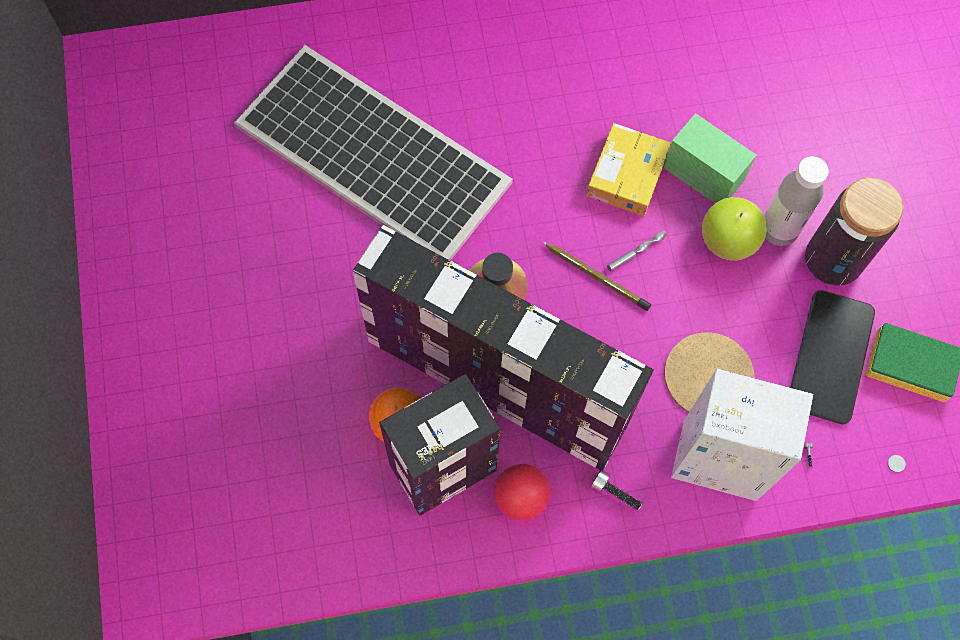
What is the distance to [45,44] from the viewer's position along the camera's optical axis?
1.34 m

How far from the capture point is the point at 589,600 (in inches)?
83.93

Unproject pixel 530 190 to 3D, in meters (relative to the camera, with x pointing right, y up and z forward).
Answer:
(0.058, 0.148, 1.366)

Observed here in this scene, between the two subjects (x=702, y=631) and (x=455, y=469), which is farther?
(x=702, y=631)

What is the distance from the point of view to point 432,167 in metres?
1.36

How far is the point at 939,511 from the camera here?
219.5 centimetres

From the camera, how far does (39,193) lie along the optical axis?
48.03 inches

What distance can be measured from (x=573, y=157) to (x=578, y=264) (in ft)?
0.45

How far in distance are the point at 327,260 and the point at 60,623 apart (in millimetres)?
476

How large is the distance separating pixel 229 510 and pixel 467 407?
30.3 cm

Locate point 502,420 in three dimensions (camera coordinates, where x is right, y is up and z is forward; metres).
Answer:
(0.024, -0.106, 1.271)

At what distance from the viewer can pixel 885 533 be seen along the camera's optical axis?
2180mm

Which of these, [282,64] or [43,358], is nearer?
[43,358]

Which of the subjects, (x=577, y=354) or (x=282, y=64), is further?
(x=282, y=64)

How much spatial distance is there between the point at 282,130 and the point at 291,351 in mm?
263

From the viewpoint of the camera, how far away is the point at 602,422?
110.9 cm

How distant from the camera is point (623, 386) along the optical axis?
1.08 meters
